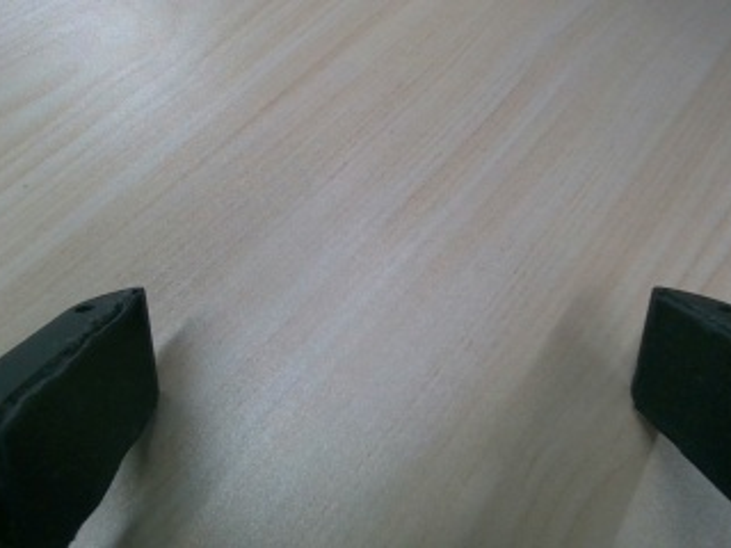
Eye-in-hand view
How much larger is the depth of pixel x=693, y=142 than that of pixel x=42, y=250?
0.9 inches
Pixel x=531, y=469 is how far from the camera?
3.7 inches
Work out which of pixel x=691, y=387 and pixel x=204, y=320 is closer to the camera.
Pixel x=691, y=387
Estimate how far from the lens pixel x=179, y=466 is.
3.6 inches
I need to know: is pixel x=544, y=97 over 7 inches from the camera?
No
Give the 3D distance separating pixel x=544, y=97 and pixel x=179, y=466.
5.1 inches
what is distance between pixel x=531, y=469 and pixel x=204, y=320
2.8 inches
